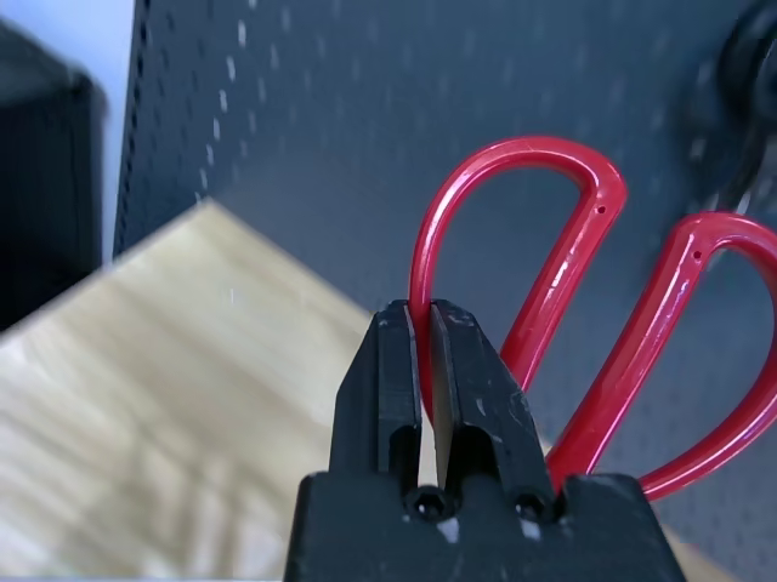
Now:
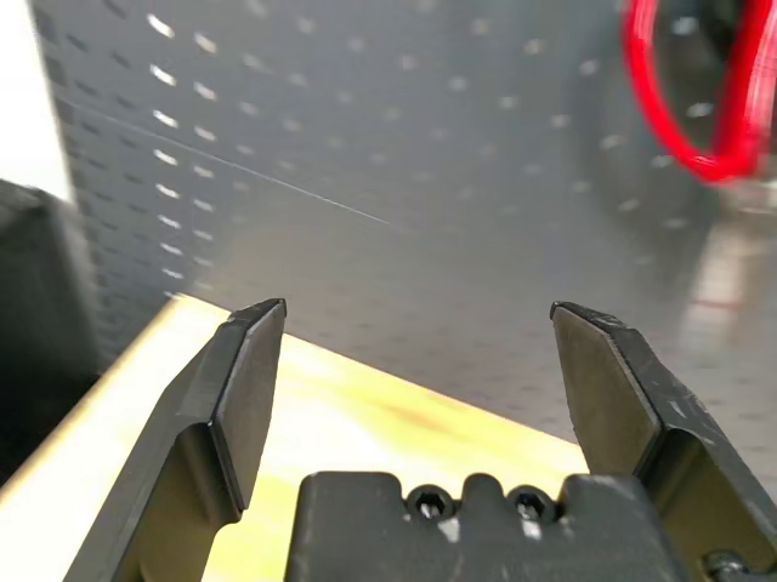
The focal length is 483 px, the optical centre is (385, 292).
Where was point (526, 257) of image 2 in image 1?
[526, 236]
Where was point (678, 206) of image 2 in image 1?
[663, 221]
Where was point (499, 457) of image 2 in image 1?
hidden
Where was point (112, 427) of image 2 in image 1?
[127, 294]
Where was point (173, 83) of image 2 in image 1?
[258, 0]
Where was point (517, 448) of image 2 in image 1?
hidden
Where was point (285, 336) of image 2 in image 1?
[293, 259]
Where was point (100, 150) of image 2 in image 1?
[172, 45]
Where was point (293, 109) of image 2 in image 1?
[360, 52]
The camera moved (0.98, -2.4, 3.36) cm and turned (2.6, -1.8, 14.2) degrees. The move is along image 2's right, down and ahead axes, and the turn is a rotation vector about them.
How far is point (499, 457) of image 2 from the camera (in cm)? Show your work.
In image 1: hidden, so can't triangulate
Depth by eye ≈ 33.1 cm
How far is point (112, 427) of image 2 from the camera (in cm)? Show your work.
In image 1: (127, 294)
Lens distortion: small
Corrected for the turn = (127, 294) rotated by (-2.6, 1.8, -14.2) degrees = (156, 376)
Parallax in y = 376 - 427 = -51 px
Pixels from centre = 376 - 292 = 84 px
Depth = (focal length * move down - pixels from centre * move ahead) / parallax = (483 * (-2.4) - 84 * 3.36) / (-51) = (-1159.2 - 282.24) / (-51) = -1441.44 / (-51) = 28.3 cm
